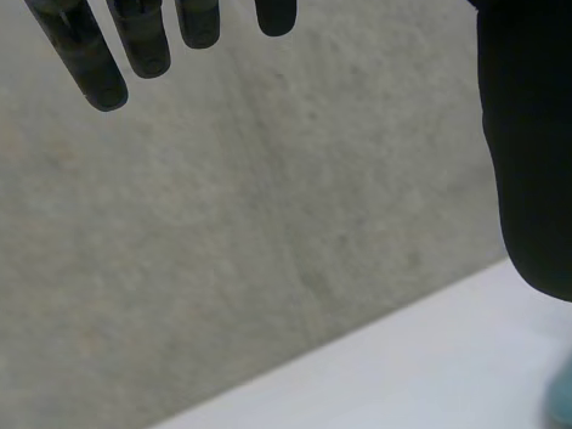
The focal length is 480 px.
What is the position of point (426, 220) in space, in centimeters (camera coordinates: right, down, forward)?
(24.4, 1.0, 82.1)

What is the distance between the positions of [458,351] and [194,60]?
545 mm

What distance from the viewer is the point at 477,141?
0.846m

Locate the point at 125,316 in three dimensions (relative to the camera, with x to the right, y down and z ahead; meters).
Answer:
(-0.227, 0.145, 0.678)

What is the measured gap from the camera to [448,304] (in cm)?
77.1

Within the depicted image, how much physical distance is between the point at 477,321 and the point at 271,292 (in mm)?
309

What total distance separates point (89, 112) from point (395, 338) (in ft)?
1.793

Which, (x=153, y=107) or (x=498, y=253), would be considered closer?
(x=153, y=107)

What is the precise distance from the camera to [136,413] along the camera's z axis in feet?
2.268

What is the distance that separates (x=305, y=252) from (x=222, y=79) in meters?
0.291

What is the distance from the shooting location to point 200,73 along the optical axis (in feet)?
2.257

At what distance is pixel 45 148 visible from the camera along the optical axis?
2.075 ft

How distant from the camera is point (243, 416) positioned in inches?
25.45

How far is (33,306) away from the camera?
64.1cm

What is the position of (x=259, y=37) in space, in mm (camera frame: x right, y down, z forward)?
(-40, -264, 709)

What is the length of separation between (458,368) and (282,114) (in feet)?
1.423

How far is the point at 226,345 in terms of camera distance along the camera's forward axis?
0.725m

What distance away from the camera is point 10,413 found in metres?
0.641

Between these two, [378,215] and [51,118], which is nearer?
[51,118]

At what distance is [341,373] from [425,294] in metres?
0.241
